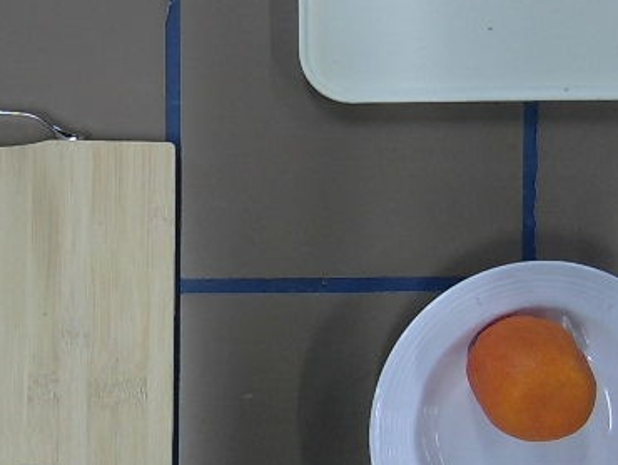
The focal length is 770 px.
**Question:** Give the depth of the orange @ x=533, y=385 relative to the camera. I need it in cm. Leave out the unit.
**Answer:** 45.3

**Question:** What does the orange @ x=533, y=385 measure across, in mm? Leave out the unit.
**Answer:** 67

